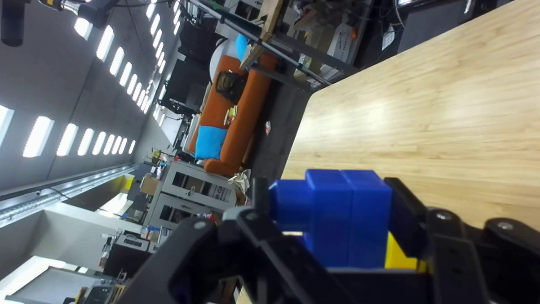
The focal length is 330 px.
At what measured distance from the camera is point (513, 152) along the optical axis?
0.223 meters

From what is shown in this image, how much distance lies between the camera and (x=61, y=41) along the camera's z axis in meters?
3.634

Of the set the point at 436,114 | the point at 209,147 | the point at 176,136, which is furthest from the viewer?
the point at 176,136

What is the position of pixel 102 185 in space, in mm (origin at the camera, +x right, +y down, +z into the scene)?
(-2408, 475, 4713)

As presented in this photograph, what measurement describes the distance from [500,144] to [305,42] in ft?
8.602

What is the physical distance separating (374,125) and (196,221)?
32.3cm

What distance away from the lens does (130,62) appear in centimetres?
518.0

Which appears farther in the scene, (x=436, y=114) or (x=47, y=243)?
(x=47, y=243)

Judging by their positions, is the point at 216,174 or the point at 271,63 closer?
the point at 271,63

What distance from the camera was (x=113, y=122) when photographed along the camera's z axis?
5338mm

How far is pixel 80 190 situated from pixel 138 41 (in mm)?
2491

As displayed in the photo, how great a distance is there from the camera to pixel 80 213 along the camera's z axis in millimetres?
3264

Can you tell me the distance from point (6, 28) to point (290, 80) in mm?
2426

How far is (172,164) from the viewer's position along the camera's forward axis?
3.493 meters

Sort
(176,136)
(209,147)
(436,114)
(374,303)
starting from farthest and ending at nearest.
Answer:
(176,136)
(209,147)
(436,114)
(374,303)

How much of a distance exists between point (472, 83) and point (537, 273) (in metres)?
0.216

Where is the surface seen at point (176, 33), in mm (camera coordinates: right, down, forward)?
(-1642, -2076, 5802)

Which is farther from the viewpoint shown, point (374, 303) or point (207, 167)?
point (207, 167)

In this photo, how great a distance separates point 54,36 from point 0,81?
2.684 ft

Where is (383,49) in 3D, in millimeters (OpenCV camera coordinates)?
(686, -622, 2008)

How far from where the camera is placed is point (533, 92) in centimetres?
22.6

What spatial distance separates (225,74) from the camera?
4.103 m

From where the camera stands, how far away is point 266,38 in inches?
80.72
